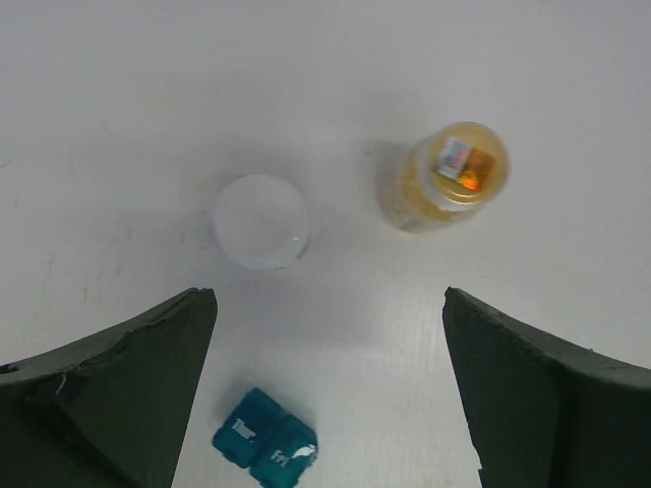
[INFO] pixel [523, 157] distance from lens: 278 mm
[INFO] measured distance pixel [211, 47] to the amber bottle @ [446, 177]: 198 mm
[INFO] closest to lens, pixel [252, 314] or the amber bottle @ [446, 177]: the amber bottle @ [446, 177]
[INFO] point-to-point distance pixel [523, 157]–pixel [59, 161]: 321 mm
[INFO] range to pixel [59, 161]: 270 mm
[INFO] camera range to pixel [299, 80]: 277 mm
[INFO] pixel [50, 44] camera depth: 274 mm
